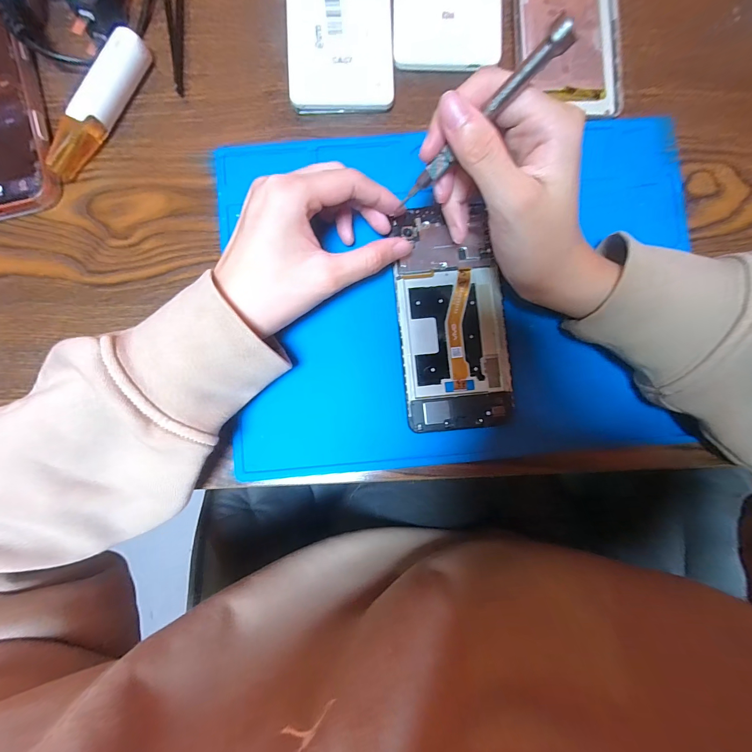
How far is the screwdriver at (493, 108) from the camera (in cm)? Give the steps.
Opposite edges: (570, 18), (404, 205)
True size across the line of sight ≈ 12.2 cm
Size in the image = sqrt((570 - 404)^2 + (205 - 18)^2) = 250 px
Focal length ≈ 340 px
Distance from the camera = focal length * true size / size in the image = 340 * 12.2 / 250 = 16.6 cm
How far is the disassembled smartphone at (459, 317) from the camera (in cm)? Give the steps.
Opposite edges: (434, 205), (456, 430)
True size across the line of sight ≈ 15.1 cm
Size in the image = sqrt((456 - 434)^2 + (430 - 205)^2) = 226 px
Distance from the camera = focal length * true size / size in the image = 340 * 15.1 / 226 = 22.7 cm
